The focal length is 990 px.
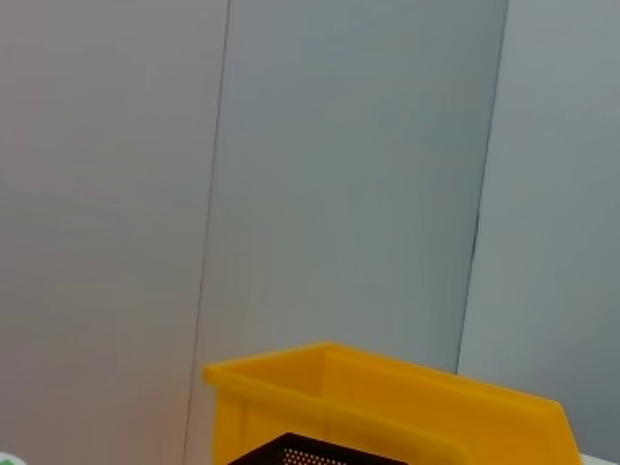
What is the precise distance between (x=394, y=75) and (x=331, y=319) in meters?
0.219

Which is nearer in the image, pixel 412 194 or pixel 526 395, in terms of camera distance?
pixel 526 395

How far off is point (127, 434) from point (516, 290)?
1.795ft

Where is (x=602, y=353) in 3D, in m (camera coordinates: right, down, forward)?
(0.321, 0.133, 1.085)

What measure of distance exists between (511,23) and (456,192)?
19.3 cm

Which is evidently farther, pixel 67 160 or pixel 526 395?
pixel 526 395

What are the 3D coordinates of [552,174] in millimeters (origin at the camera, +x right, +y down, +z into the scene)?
(257, -61, 1053)

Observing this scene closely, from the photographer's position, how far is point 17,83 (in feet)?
1.720

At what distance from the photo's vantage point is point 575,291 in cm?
107.0

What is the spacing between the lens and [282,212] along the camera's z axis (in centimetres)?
74.6

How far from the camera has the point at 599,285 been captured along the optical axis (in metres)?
1.073

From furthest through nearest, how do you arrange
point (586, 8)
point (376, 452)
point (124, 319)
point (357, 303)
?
1. point (586, 8)
2. point (357, 303)
3. point (124, 319)
4. point (376, 452)

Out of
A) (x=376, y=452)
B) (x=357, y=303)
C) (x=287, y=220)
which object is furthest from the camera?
(x=357, y=303)

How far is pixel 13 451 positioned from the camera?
1.838 ft

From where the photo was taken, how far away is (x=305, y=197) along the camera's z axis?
0.769 m

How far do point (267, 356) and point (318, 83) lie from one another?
226mm

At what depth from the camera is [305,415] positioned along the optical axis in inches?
22.45

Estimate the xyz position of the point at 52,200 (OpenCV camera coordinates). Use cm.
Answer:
(-14.3, -1.8, 55.5)

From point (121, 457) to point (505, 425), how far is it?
0.249 m

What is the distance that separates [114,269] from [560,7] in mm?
631

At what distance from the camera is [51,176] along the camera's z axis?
1.813ft

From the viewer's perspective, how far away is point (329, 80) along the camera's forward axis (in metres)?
0.774

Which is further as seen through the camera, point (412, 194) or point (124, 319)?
point (412, 194)
